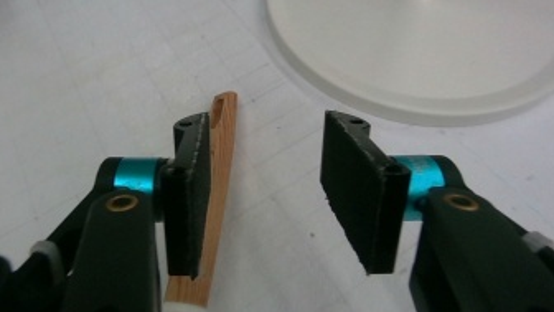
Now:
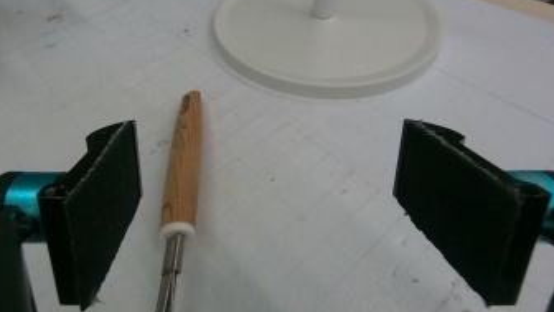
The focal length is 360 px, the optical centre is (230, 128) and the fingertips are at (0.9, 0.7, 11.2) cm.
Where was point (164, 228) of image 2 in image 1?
[167, 307]
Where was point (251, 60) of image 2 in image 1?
[308, 52]
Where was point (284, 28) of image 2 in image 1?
[359, 6]
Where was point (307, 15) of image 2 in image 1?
out of view
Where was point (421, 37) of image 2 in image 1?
[552, 44]
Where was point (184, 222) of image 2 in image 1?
[192, 304]
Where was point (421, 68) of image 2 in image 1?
[542, 97]
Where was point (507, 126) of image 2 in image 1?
out of view
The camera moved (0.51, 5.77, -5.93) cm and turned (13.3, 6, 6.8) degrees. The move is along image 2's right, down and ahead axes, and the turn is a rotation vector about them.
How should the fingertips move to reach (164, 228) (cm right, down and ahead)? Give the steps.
Match in image 1: (167, 307)
Lens distortion: small
Without the rotation = (167, 307) rotated by (-13.3, -6, -6.8) degrees = (145, 444)
Parallax in y = 444 − 228 = 216 px
Pixels from centre = 444 − 128 = 316 px
Depth = (focal length × move down − pixels from centre × move ahead) ÷ parallax = (360 × 5.77 − 316 × (-5.93)) ÷ 216 = (2077.2 − (-1873.88)) ÷ 216 = 3951.08 ÷ 216 = 18.3 cm
Right of the camera = (x − centre x) × depth ÷ focal length = (164 − 230) × 18.3 ÷ 360 = -3.4 cm
Down from the camera = (y − centre y) × depth ÷ focal length = (228 − 128) × 18.3 ÷ 360 = 5.1 cm
From the fingertips = (right, down, depth) − fingertips = (-3.4, 5.1, 18.3) − (0.9, 0.7, 11.2) = (-4.3, 4.4, 7.1) cm
Between the fingers? no
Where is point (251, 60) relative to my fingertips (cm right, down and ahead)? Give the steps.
Match in image 1: (308, 52)
Lens distortion: small
Without the rotation = (308, 52) rotated by (-13.3, -6, -6.8) degrees = (264, 131)
Parallax in y = 131 − 60 = 71 px
Pixels from centre = 131 − 128 = 3 px
Depth = (focal length × move down − pixels from centre × move ahead) ÷ parallax = (360 × 5.77 − 3 × (-5.93)) ÷ 71 = (2077.2 − (-17.79)) ÷ 71 = 2094.99 ÷ 71 = 29.5 cm
Right of the camera = (x − centre x) × depth ÷ focal length = (251 − 230) × 29.5 ÷ 360 = 1.7 cm
Down from the camera = (y − centre y) × depth ÷ focal length = (60 − 128) × 29.5 ÷ 360 = -5.6 cm
From the fingertips = (right, down, depth) − fingertips = (1.7, -5.6, 29.5) − (0.9, 0.7, 11.2) = (0.8, -6.3, 18.3) cm
Between the fingers? no
